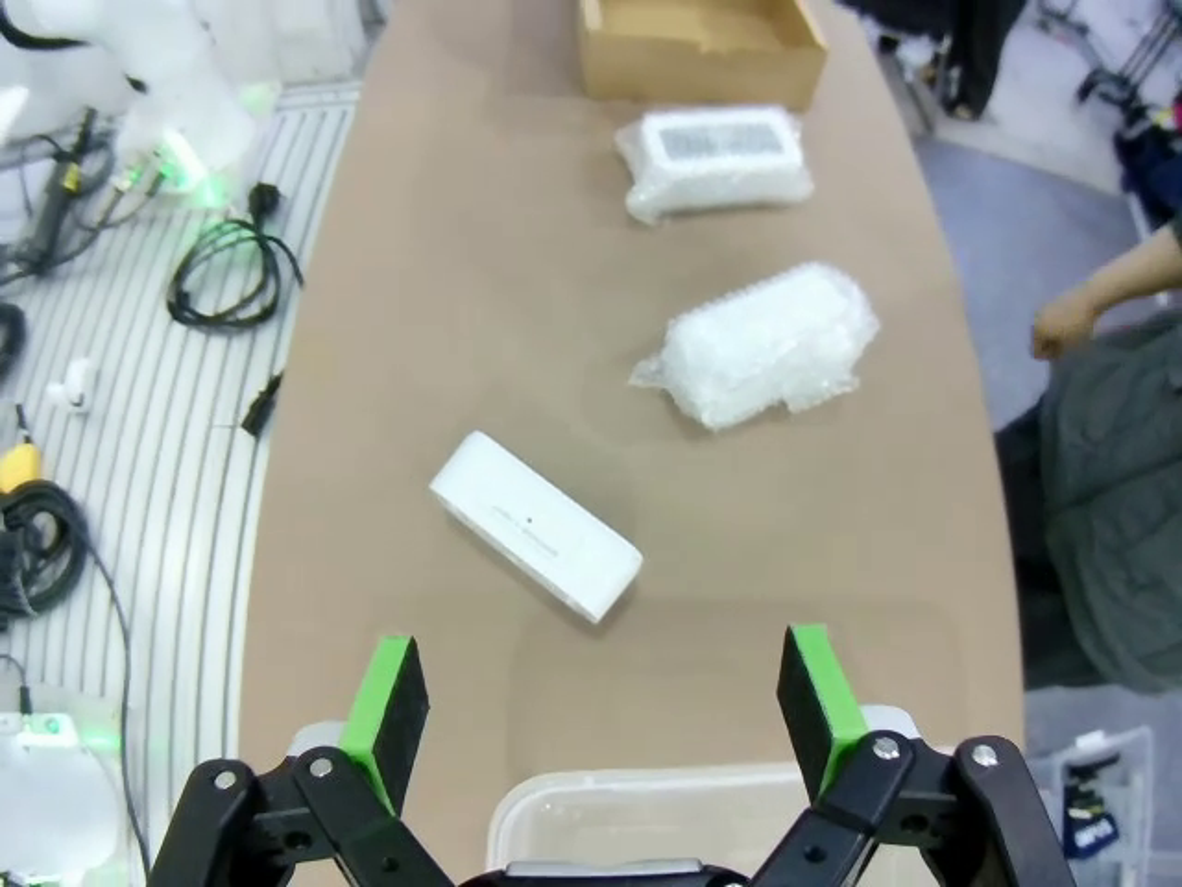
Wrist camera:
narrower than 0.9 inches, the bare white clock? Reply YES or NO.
NO
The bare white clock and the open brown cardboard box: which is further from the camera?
the open brown cardboard box
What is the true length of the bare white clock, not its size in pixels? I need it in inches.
5.2 inches
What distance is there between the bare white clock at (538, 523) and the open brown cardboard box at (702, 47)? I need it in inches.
19.0 inches
